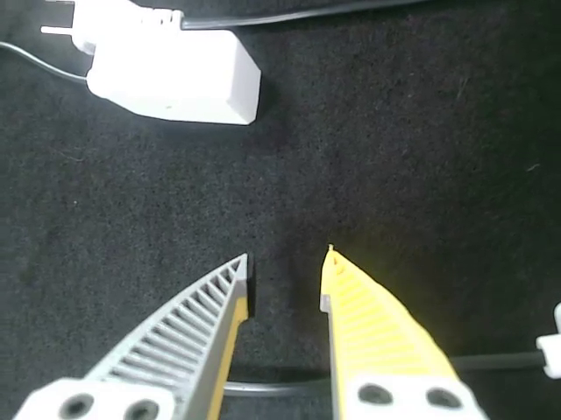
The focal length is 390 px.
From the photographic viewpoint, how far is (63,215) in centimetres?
21.4

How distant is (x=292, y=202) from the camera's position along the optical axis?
0.179m

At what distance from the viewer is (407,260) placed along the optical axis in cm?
16.3

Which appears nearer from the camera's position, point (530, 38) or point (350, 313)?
point (350, 313)

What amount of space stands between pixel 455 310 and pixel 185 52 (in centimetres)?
14.7

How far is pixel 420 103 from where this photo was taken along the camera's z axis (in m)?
0.167

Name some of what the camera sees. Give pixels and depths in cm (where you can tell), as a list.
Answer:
- dark cord (491, 358)
- white block (171, 73): 15.7 cm

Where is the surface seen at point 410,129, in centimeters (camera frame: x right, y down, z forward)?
(5.5, -3.3, 16.7)

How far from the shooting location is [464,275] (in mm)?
156

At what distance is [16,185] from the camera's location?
0.738 feet

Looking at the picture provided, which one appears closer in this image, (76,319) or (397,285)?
(397,285)

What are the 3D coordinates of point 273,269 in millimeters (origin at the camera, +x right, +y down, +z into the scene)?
(-2, 28, 179)

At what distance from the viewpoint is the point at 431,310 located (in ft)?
0.520

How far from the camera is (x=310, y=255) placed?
17.5 cm

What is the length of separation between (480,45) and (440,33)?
17 millimetres

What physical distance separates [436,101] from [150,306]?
16.1 centimetres

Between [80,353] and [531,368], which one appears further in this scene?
[80,353]

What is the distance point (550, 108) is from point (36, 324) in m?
0.263
